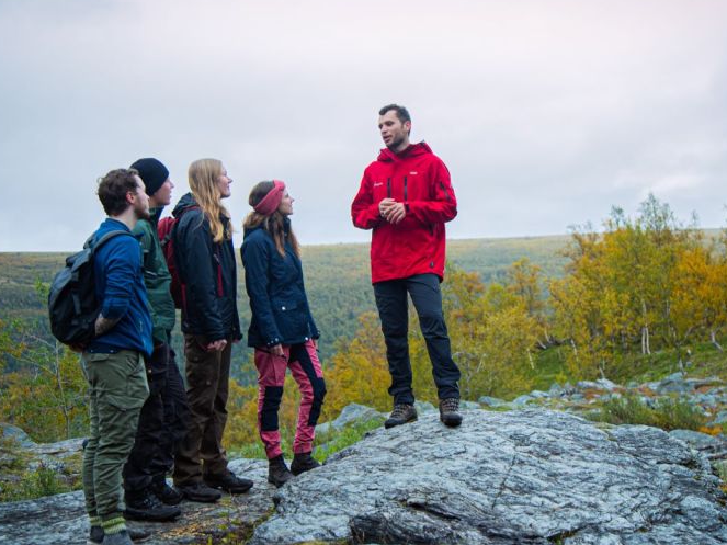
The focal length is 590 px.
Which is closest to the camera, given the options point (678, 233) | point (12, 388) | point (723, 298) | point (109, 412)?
point (109, 412)

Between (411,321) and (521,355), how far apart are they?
30.8 ft

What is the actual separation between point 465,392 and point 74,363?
1495cm

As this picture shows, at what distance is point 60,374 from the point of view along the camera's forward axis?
20691mm

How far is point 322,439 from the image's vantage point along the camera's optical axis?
13.1 meters

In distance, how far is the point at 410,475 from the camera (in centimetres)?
505

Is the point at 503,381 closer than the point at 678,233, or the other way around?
the point at 503,381

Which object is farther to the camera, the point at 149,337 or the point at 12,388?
the point at 12,388

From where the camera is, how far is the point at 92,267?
446 cm

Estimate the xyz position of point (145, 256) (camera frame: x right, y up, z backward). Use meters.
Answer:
(-1.83, 0.14, -5.15)

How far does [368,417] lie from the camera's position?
1699 centimetres

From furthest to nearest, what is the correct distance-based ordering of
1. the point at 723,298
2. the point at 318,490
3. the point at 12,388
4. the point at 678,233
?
1. the point at 678,233
2. the point at 723,298
3. the point at 12,388
4. the point at 318,490

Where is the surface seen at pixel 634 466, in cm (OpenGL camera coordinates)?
(255, -183, -537)

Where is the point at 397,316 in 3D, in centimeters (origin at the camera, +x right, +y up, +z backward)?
(36, -46, -614)

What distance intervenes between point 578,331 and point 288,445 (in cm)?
2503

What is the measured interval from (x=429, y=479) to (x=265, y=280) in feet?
8.55

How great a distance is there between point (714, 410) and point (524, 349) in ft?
59.3

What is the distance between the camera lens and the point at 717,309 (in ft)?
145

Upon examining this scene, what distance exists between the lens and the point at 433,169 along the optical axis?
6174 millimetres

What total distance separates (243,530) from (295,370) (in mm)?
1771

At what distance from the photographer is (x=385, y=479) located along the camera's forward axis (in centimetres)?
509

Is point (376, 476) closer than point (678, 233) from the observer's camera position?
Yes

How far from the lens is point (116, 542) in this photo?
167 inches
